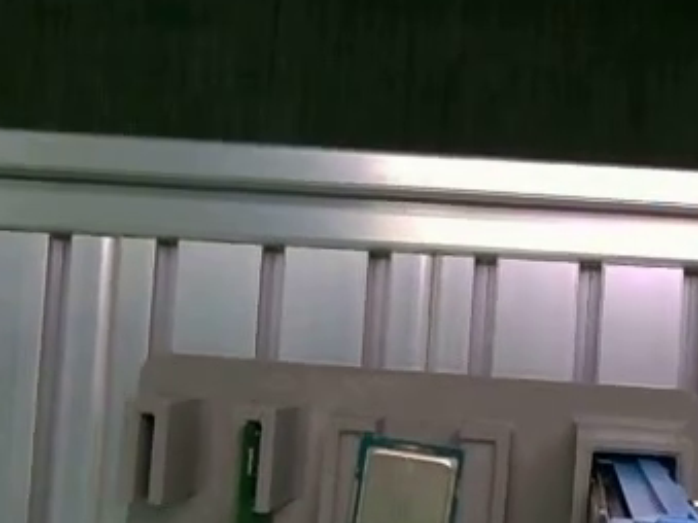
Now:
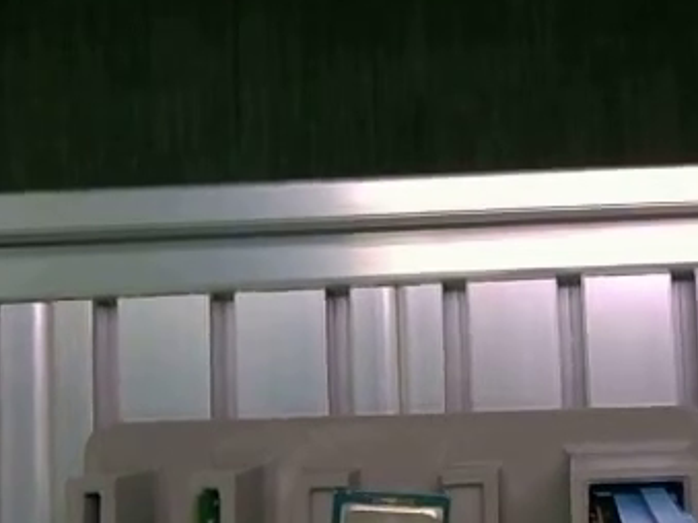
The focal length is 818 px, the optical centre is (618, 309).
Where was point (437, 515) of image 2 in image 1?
[452, 465]
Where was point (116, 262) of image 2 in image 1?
[179, 207]
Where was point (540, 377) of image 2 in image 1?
[555, 351]
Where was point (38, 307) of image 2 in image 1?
[106, 241]
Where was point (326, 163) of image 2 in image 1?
[353, 120]
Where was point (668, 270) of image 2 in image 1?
[681, 266]
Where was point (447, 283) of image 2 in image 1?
[480, 257]
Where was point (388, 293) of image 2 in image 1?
[425, 261]
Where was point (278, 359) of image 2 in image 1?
[320, 310]
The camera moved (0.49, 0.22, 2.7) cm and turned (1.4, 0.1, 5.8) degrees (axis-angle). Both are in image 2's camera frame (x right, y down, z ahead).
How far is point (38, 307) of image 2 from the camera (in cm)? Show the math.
In image 1: (106, 241)
Lens distortion: too large to triangulate
Estimated depth ≈ 27.4 cm
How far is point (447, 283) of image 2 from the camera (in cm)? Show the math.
In image 1: (480, 257)
Lens distortion: small
Without the rotation = (480, 257) rotated by (-1.4, -0.1, -5.8) degrees = (475, 291)
Parallax in x = 475 − 447 = 28 px
Pixels from centre = 475 − 618 = -143 px
Depth = (focal length × move right − pixels from centre × move ahead) ÷ parallax = (818 × 0.49 − (-143) × 2.7) ÷ 28 = (400.82 − (-386.1)) ÷ 28 = 786.92 ÷ 28 = 28.1 cm
